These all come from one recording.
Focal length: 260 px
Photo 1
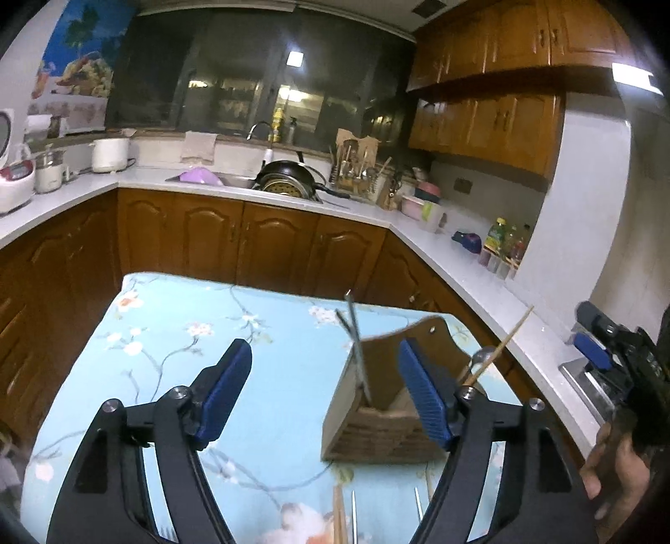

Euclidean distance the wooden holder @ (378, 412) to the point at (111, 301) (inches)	58
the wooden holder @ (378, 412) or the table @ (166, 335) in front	wooden holder
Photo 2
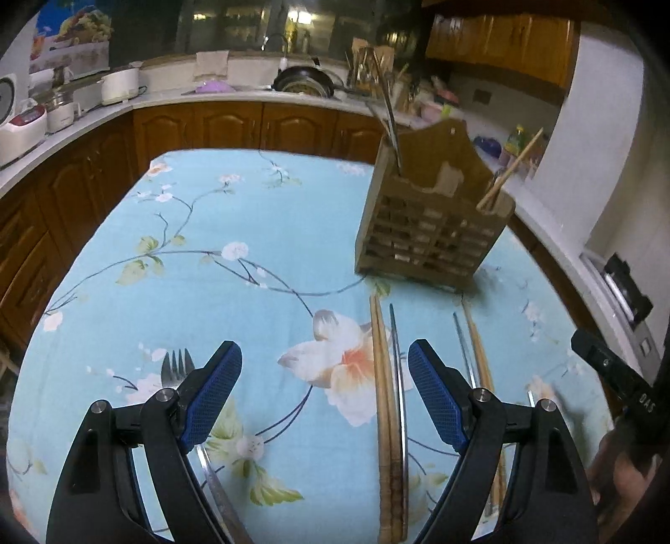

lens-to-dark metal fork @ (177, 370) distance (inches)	7
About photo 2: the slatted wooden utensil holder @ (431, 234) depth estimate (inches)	9
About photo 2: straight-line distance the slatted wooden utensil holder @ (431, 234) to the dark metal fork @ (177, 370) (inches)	10
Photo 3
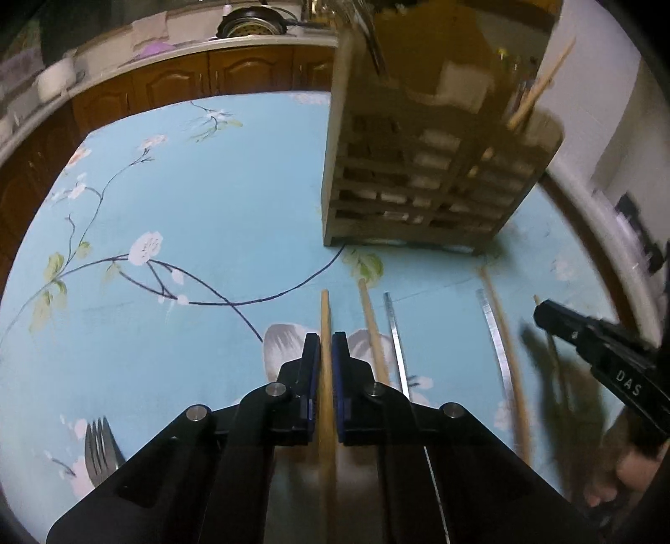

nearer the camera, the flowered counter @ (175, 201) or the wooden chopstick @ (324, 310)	wooden chopstick
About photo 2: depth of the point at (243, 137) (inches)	42
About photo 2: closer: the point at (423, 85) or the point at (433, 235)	point at (433, 235)
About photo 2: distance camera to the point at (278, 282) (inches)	10
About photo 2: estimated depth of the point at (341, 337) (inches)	9
